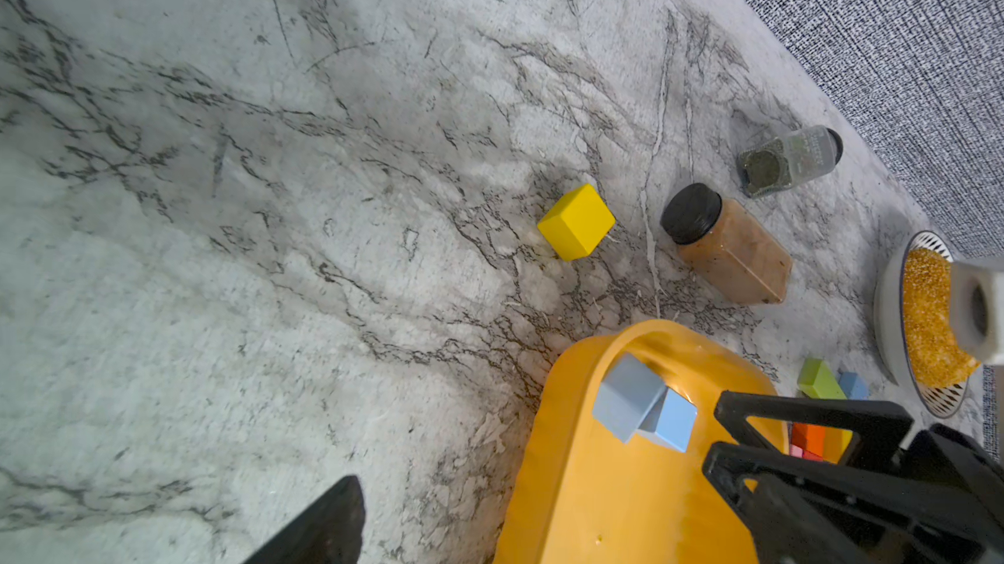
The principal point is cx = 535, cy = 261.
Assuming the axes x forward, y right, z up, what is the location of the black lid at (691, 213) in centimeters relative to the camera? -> [26.9, 9.7, 3.8]
